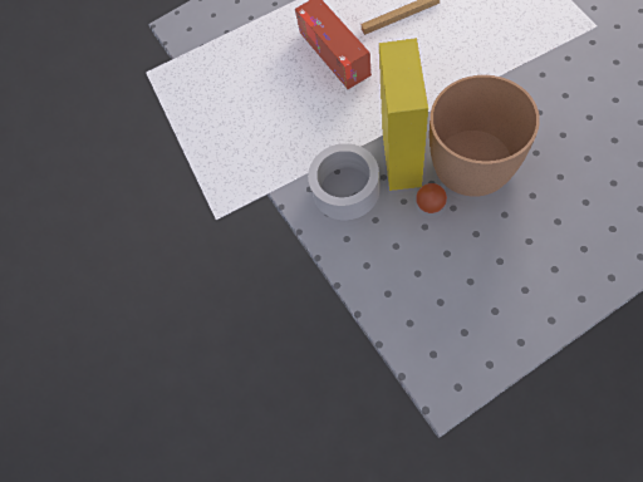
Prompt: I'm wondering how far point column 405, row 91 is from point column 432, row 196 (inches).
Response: 6.7

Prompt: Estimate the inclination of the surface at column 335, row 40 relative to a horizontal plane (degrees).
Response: 0

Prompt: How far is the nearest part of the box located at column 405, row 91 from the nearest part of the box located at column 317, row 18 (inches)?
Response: 3.9

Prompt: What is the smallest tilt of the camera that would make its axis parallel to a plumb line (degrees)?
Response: 24

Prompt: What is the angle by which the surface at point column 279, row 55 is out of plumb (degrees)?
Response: 90

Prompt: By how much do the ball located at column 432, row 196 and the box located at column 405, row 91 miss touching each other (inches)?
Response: 0.4

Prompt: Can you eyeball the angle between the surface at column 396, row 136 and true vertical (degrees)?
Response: 0

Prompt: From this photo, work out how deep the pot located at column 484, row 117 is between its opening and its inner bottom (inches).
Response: 4.4

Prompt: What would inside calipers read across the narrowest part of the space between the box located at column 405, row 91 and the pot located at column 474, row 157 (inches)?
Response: 0.4

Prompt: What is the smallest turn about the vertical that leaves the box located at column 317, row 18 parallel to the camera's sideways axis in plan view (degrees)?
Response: 58

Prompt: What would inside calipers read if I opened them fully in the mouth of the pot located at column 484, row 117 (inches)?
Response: 5.2

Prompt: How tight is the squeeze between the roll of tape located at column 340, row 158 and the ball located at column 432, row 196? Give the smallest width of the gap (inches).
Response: 2.2

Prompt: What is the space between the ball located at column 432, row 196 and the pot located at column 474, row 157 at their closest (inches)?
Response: 0.4

